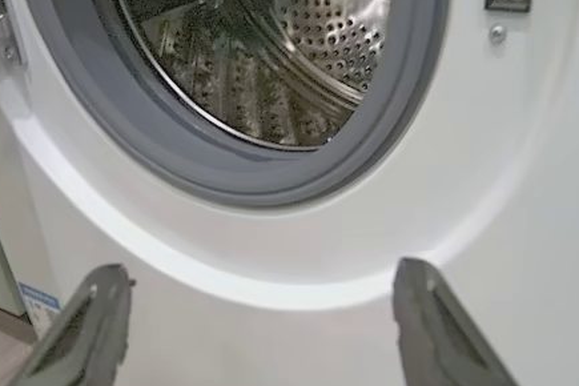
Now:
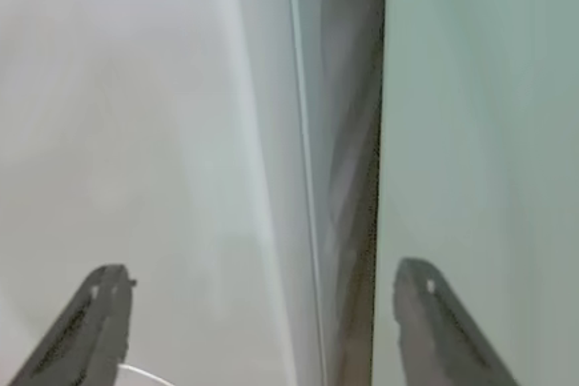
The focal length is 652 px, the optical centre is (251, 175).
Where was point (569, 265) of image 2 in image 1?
out of view
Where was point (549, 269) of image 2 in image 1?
out of view
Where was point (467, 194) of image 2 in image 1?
out of view
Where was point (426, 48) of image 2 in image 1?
out of view
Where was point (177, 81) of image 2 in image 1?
out of view
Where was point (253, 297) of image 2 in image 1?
out of view
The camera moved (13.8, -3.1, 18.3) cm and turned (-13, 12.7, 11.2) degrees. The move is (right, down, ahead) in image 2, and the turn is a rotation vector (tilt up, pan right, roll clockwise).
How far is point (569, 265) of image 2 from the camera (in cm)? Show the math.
In image 1: out of view, so can't triangulate
Estimated depth ≈ 22.1 cm
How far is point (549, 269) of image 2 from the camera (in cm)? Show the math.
In image 1: out of view, so can't triangulate
Estimated depth ≈ 22.5 cm
